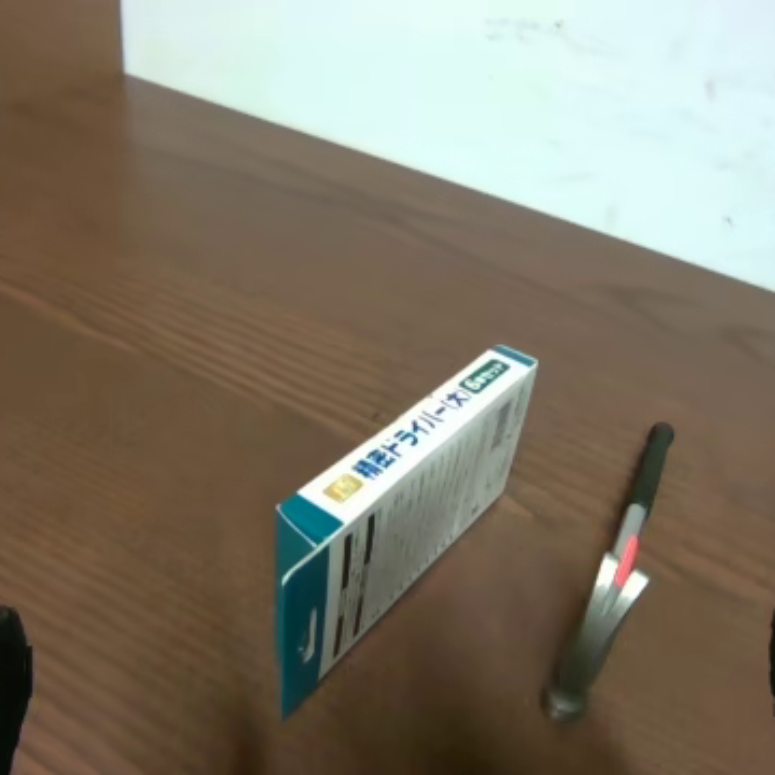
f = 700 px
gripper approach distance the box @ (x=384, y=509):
11.5 cm
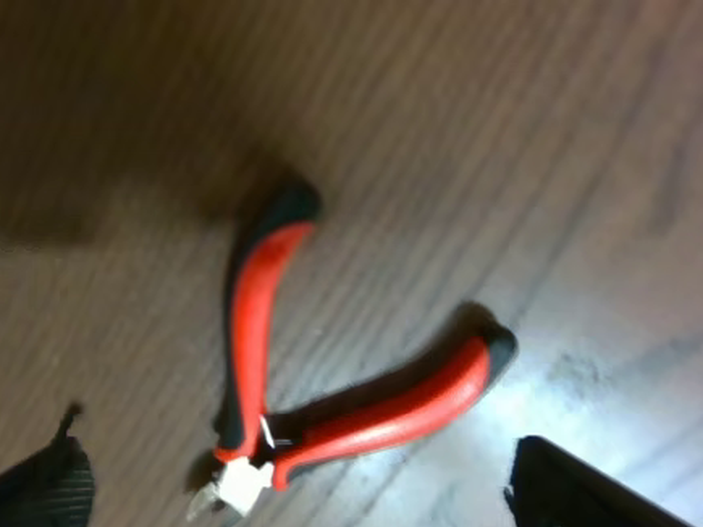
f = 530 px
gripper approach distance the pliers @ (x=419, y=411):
5.1 cm
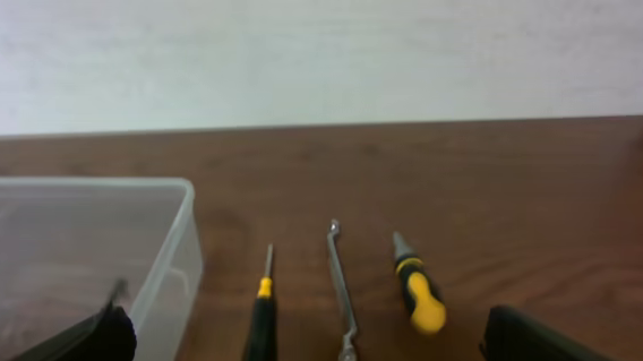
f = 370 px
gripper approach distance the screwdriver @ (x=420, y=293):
17.7 cm
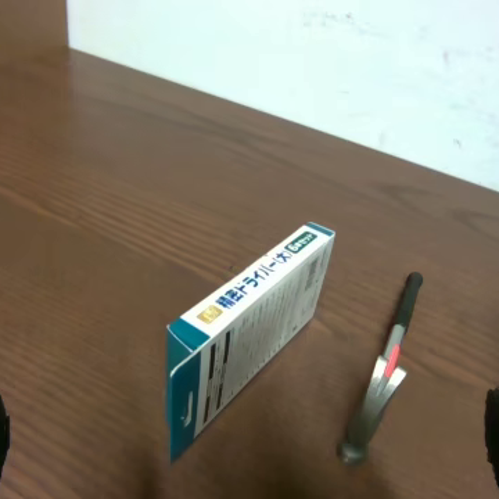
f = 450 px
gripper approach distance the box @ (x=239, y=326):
11.7 cm
